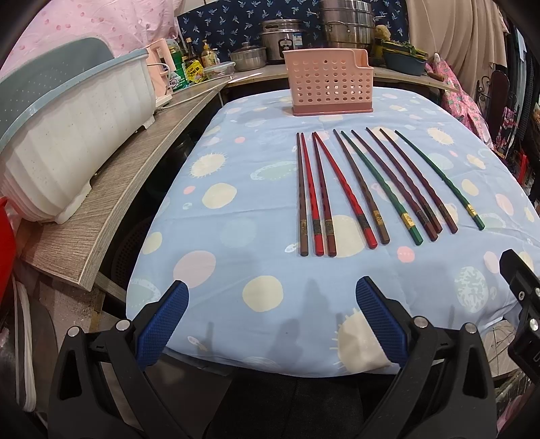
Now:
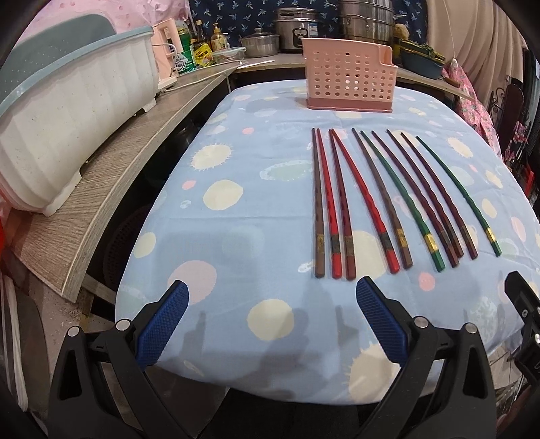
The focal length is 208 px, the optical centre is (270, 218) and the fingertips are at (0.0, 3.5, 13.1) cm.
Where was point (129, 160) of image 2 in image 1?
[135, 170]
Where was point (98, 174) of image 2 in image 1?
[107, 184]
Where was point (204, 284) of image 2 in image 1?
[205, 270]
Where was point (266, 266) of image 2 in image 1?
[258, 249]
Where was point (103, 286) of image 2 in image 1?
[114, 284]
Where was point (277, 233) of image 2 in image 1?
[266, 222]
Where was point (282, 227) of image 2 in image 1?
[271, 217]
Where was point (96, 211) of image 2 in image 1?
[109, 212]
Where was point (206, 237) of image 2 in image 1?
[206, 231]
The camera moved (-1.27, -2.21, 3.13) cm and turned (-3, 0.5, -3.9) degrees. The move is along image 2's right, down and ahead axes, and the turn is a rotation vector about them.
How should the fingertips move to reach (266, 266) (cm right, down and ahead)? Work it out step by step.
In image 1: (258, 249)
Lens distortion: small
Corrected for the turn = (258, 249) rotated by (3, -0.5, 3.9) degrees = (255, 237)
Disparity in y = 237 − 266 = -29 px
Pixels from centre = 237 − 218 = 19 px
Depth = (focal length × move down − pixels from centre × move ahead) / disparity = (208 × (-2.21) − 19 × 3.13) / (-29) = (-459.68 − 59.47) / (-29) = -519.15 / (-29) = 17.9 cm
Right of the camera = (x − centre x) × depth / focal length = (266 − 270) × 17.9 / 208 = -0.3 cm
Down from the camera = (y − centre y) × depth / focal length = (266 − 218) × 17.9 / 208 = 4.1 cm
From the fingertips = (right, down, depth) − fingertips = (-0.3, 4.1, 17.9) − (0.0, 3.5, 13.1) = (-0.3, 0.6, 4.8) cm
Would the fingertips close on that exact spot? no
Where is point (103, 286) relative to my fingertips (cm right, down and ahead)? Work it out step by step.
In image 1: (114, 284)
Lens distortion: too large to triangulate
Depth by eye ≈ 19.5 cm
Right of the camera ≈ -21.8 cm
Down from the camera ≈ 8.9 cm
From the fingertips = (right, down, depth) − fingertips = (-21.8, 8.9, 19.5) − (0.0, 3.5, 13.1) = (-21.8, 5.4, 6.4) cm
Would the fingertips close on that exact spot? no
